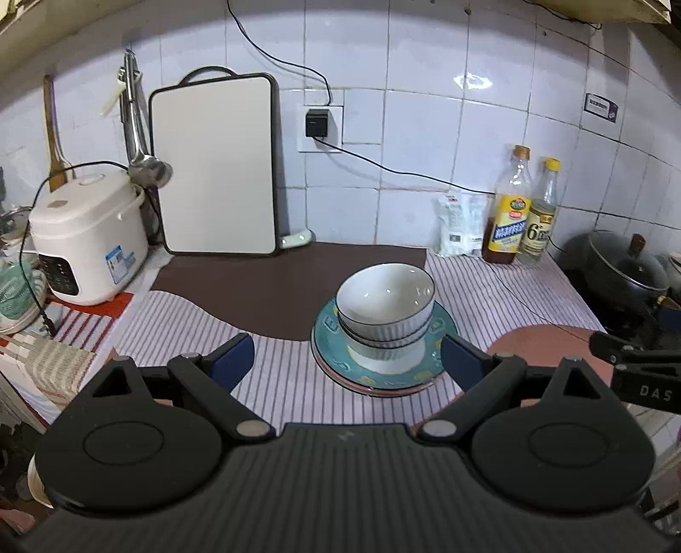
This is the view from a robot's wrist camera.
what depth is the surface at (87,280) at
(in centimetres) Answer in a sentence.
The camera sees the surface at (87,280) at a depth of 44.3 cm.

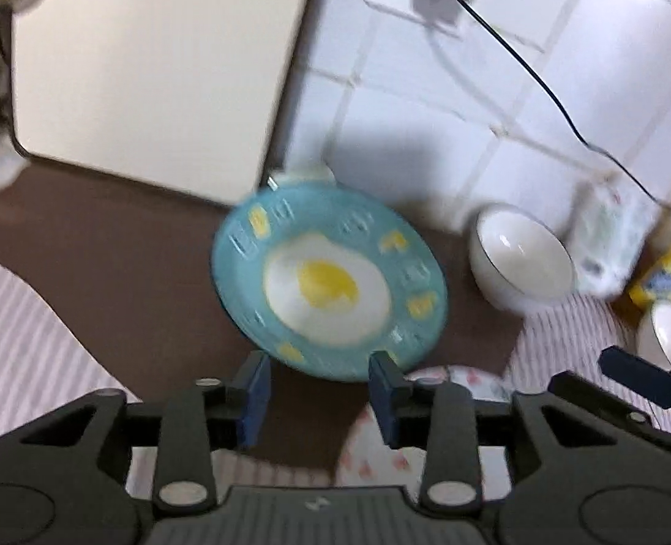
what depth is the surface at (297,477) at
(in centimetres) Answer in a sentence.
The camera sees the surface at (297,477) at a depth of 28.8 cm.

